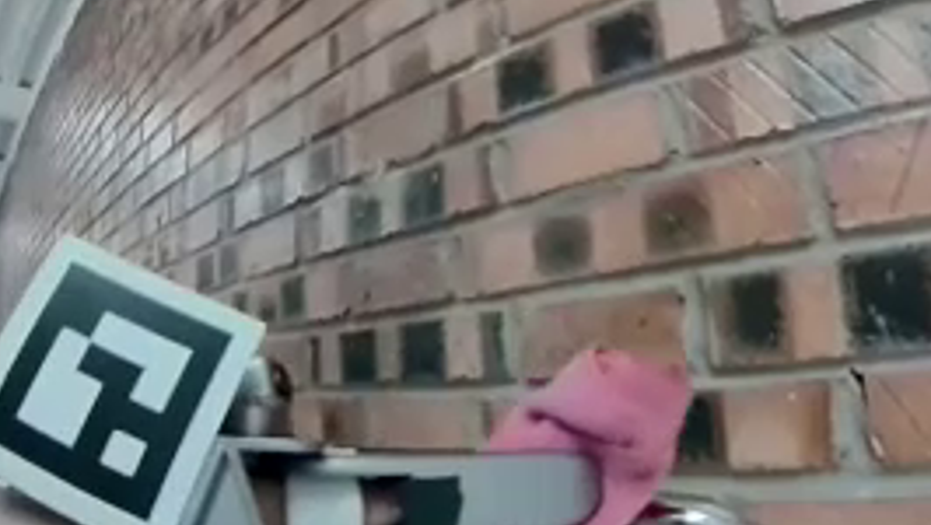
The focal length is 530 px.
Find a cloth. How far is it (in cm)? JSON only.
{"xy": [614, 407], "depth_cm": 18.2}
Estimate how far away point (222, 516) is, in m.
0.11
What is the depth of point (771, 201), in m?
0.26
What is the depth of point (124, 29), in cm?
100.6
